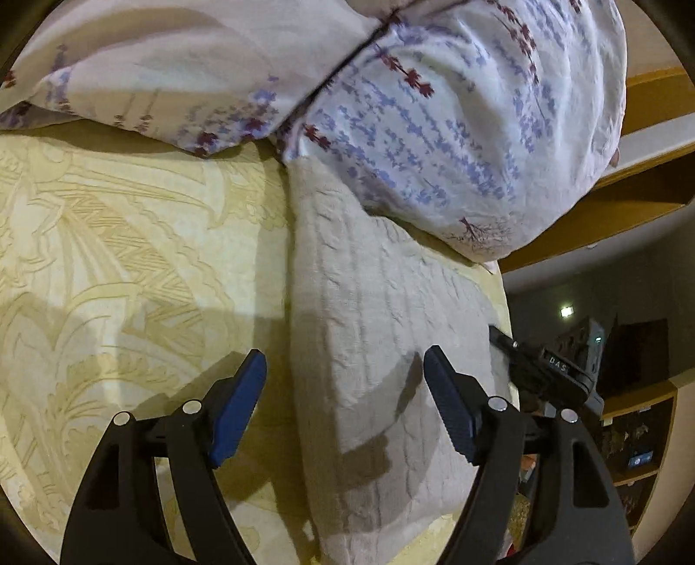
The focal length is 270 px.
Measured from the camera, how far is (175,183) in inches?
4.36

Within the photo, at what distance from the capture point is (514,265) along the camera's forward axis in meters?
1.450

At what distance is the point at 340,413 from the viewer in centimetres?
9.9

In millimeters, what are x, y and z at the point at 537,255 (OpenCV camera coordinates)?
(1152, -176, 1341)

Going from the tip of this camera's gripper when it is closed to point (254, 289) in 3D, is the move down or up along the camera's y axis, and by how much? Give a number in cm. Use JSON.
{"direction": "up", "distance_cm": 3.2}

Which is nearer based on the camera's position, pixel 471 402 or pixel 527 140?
pixel 471 402

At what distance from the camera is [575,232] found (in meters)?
1.168

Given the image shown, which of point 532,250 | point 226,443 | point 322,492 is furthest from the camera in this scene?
point 532,250

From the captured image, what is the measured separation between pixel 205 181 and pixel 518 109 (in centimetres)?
19.6

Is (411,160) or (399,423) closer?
(399,423)

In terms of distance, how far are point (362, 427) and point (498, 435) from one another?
0.059m

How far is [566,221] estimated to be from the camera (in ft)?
3.970

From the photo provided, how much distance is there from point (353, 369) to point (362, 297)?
0.116 feet

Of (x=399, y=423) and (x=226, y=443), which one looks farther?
(x=399, y=423)

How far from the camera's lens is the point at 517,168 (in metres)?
0.165

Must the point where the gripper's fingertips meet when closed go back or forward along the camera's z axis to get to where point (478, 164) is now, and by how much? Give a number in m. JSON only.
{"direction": "forward", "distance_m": 0.030}

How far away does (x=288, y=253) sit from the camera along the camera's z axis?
0.508 ft

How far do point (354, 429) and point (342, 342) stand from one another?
0.125 ft

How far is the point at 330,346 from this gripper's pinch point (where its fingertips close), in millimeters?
23

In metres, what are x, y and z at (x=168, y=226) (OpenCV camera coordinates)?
(-0.087, -0.028, 0.106)

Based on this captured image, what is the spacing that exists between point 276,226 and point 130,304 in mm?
94

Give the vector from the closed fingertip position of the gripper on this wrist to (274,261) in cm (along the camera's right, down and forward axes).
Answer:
(-4.2, -4.8, 1.6)

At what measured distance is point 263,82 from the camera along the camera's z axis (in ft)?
0.308

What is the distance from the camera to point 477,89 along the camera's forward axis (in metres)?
0.109

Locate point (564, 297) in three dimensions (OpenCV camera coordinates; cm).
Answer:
(287.7, 16.8, 273.1)

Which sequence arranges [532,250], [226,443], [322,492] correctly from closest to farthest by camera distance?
[226,443] → [322,492] → [532,250]

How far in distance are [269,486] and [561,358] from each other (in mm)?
274
